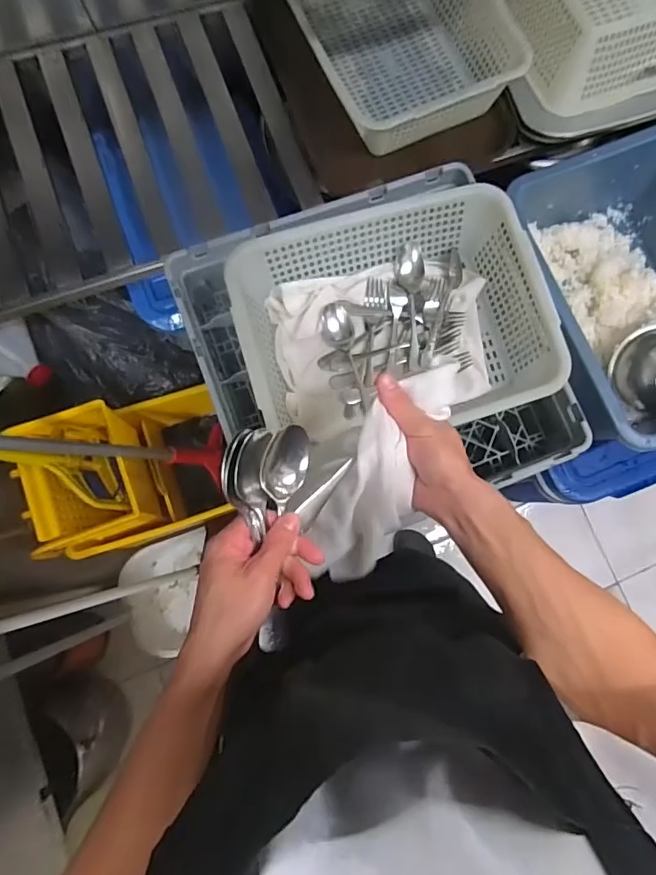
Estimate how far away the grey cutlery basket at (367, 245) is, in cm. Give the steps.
Edges: (245, 360), (547, 282)
Real size ~ 43.7 cm
Size in pixels = sqrt((547 - 245)**2 + (360 - 282)**2) = 312 px
Focal length ~ 490 px
Distance = focal length * real size / size in pixels = 490 * 43.7 / 312 = 68.6 cm
